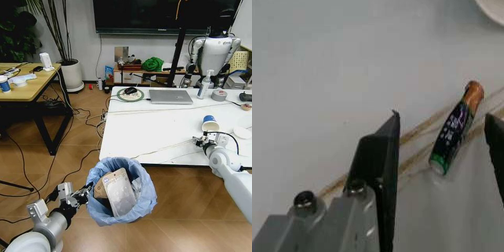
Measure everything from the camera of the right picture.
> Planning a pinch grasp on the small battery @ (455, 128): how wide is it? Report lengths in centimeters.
1.3 centimeters, roughly.
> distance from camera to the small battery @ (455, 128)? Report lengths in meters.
The depth is 0.130 meters.
